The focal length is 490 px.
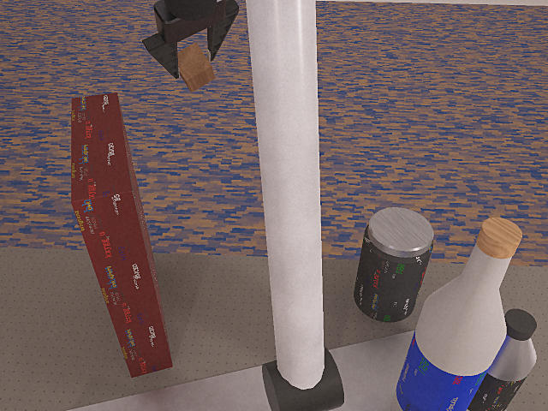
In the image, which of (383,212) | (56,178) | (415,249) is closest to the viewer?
(415,249)

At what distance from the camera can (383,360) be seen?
632 millimetres

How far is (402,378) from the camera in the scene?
1.732 feet

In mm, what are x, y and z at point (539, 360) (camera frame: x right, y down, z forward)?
(349, 203, 637)

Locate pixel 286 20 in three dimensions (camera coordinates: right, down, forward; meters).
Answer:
(0.007, -0.107, 0.280)

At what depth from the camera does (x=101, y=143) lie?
0.493 metres

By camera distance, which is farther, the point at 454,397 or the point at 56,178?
the point at 56,178

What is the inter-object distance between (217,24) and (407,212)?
0.340m

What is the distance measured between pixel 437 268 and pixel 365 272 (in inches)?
6.92

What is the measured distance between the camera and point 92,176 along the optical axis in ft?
1.480

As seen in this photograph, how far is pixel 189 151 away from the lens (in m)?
2.635

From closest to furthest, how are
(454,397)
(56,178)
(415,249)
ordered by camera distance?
(454,397), (415,249), (56,178)

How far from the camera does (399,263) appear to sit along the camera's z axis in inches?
23.45

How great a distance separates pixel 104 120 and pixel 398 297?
42.2 centimetres

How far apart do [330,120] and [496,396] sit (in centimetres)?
247.8

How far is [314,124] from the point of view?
0.319 metres

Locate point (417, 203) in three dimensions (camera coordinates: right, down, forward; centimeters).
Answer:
(68.6, -1.0, 232.4)

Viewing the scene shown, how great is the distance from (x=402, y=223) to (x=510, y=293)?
23.8cm

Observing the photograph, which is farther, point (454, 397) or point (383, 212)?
point (383, 212)

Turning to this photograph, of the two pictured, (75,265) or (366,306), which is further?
(75,265)

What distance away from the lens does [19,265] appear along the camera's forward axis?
0.756 meters

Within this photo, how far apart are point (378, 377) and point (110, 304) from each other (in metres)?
0.340

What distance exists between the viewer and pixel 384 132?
2805 millimetres
